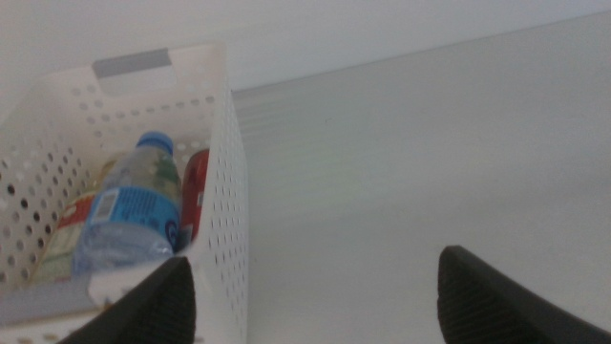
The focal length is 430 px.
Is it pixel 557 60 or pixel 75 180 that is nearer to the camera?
pixel 75 180

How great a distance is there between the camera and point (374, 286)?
345 mm

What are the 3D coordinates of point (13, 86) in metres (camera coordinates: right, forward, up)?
(-0.392, 0.584, 0.115)

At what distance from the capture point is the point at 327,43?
24.05 inches

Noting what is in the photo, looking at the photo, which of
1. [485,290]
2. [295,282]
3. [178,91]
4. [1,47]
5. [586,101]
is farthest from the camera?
[1,47]

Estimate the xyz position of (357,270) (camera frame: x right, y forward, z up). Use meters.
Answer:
(0.043, 0.358, -0.082)

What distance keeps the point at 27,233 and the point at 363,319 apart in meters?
0.279

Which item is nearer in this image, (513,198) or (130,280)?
(130,280)

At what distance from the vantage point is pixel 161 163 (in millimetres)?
352

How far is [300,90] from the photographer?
616 millimetres

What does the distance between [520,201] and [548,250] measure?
0.058 metres

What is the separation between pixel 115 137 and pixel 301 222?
0.219 metres

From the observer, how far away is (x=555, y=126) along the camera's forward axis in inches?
18.08

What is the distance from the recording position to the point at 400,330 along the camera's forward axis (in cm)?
31.2

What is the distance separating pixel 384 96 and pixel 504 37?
0.223 meters

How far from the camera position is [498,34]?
2.100ft

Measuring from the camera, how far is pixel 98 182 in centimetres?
44.6
